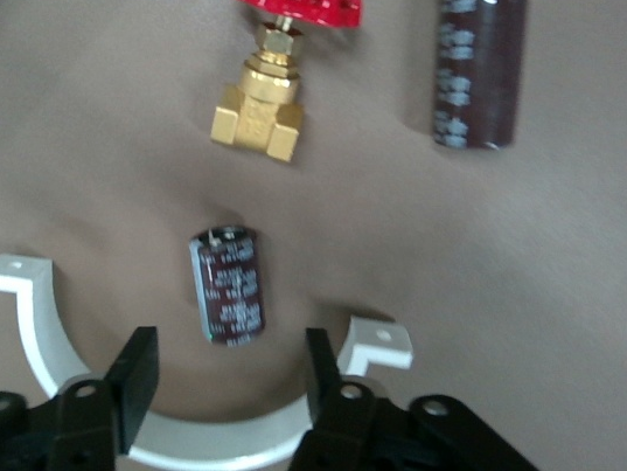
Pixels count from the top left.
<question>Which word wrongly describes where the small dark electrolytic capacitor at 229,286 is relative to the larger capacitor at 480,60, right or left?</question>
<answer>right</answer>
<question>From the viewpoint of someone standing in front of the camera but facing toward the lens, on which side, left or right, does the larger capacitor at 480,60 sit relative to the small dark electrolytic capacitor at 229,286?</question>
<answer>left</answer>
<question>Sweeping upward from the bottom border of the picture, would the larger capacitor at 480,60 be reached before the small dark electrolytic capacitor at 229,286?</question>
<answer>no</answer>
